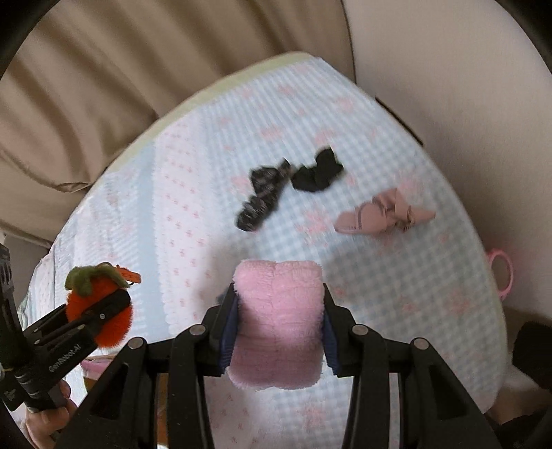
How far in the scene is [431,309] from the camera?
0.211 meters

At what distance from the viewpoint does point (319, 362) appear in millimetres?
92

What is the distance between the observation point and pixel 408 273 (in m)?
0.238

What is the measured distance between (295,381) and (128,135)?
924 millimetres

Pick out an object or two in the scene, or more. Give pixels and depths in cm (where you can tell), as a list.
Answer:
- beige curtain [103,86]
- patterned black sock [263,200]: 31.2 cm
- plain black sock [317,172]: 30.1 cm

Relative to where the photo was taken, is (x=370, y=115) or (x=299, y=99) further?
(x=299, y=99)

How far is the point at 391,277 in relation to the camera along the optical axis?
0.807 feet

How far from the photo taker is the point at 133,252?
0.423 m

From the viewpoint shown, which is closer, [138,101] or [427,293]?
[427,293]

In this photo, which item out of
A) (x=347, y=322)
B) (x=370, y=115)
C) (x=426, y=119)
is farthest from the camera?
(x=426, y=119)

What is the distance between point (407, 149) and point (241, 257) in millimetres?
327

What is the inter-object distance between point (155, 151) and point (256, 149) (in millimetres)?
348

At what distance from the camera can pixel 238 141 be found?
40.7 cm

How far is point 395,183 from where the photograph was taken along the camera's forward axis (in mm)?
276

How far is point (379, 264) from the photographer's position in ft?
0.843

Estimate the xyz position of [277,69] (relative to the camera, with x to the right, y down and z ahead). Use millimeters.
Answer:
(5, -467, 465)

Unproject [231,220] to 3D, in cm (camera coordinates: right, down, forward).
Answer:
(-7.5, -2.3, 35.7)

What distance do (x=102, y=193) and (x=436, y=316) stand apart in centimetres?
95.2
